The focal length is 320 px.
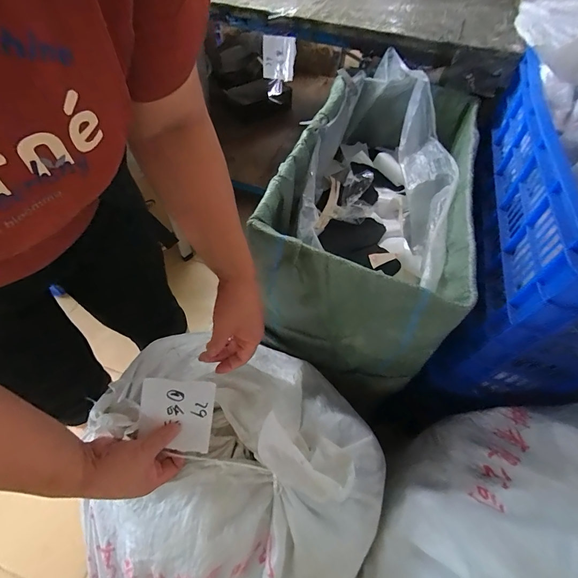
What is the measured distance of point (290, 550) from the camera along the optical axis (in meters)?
0.42

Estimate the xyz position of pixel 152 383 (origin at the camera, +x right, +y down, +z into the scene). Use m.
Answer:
(-0.174, 0.120, 0.407)

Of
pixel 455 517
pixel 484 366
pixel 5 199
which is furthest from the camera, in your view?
pixel 484 366

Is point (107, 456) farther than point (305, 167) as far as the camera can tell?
No

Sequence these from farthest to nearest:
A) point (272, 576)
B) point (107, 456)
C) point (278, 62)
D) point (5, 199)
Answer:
point (278, 62)
point (272, 576)
point (107, 456)
point (5, 199)

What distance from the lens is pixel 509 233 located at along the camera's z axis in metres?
0.56

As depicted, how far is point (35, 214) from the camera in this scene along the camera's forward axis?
23.4cm

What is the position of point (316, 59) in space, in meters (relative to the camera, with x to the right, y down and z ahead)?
(0.155, -1.319, 1.837)

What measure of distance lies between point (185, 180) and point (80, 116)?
159 mm

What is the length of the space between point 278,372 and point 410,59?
0.80 m

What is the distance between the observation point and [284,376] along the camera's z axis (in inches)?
19.99

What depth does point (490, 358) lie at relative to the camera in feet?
1.89

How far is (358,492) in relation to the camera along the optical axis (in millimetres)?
464

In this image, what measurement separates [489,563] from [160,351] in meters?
0.54

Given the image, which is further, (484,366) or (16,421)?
(484,366)

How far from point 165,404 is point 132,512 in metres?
0.15

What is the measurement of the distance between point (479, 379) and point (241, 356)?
0.49m

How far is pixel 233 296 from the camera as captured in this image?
0.40 metres

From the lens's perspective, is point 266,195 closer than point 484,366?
Yes

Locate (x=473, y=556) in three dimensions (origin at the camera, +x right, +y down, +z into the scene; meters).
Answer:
(0.238, 0.345, 0.412)

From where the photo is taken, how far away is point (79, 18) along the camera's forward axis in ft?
0.59

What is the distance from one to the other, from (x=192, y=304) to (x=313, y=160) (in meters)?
0.83

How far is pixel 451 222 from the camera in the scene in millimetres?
600
